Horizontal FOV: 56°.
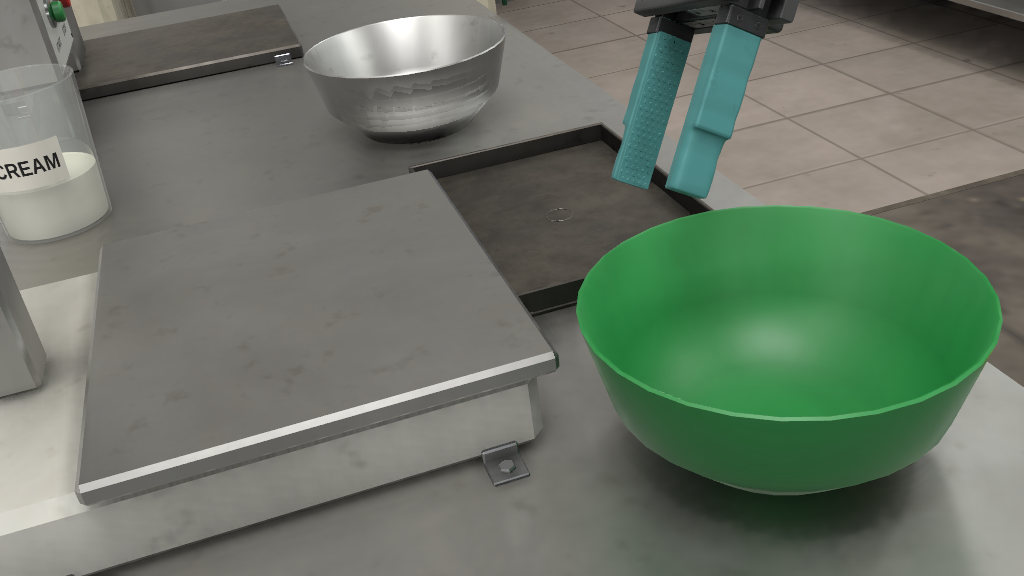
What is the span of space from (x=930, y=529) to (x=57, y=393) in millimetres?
499

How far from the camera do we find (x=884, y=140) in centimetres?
299.1

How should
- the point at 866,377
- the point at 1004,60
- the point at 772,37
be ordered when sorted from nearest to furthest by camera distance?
the point at 866,377 → the point at 1004,60 → the point at 772,37

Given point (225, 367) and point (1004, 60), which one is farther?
point (1004, 60)

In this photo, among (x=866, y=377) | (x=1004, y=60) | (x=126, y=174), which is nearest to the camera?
(x=866, y=377)

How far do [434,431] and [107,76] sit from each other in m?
1.004

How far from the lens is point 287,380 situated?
547mm

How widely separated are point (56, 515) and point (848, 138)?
9.514 ft

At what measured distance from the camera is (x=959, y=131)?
2.986 meters

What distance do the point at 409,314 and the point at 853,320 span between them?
276mm

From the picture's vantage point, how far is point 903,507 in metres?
0.506

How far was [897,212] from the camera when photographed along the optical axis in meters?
2.585

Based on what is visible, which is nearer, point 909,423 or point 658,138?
point 909,423

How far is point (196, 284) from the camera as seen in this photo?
0.661 metres

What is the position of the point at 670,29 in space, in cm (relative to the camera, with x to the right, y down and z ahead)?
(10.1, -16.5, 62.2)

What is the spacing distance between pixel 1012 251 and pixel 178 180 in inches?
80.60

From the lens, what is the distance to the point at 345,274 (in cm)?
64.9

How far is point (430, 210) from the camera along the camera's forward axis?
2.364ft

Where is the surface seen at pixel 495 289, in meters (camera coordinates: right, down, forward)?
(-0.010, 0.001, 0.609)

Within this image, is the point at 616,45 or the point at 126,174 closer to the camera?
the point at 126,174

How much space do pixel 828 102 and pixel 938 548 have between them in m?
3.059

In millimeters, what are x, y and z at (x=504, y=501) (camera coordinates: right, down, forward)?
(-4, 119, 544)

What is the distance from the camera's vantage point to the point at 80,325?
0.659 m
